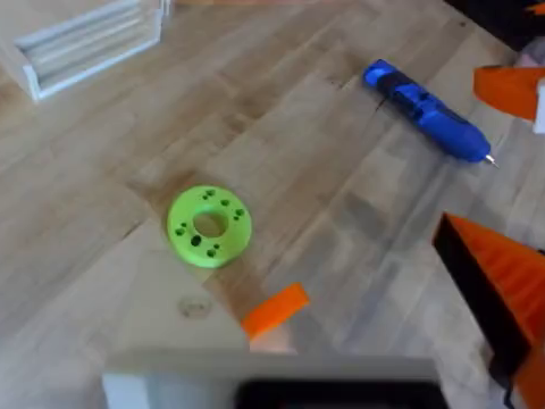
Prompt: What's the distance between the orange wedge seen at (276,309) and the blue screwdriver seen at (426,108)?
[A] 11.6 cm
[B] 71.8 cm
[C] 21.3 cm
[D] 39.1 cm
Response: [D]

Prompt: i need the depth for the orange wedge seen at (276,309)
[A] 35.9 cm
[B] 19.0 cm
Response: [A]

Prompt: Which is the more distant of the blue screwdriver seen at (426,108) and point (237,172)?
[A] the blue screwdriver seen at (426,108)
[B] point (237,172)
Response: [A]

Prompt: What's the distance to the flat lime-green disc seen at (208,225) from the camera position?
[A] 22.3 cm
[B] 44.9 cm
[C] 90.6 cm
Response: [B]

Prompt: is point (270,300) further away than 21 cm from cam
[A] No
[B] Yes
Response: [B]

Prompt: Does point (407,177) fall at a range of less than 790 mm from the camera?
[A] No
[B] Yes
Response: [B]

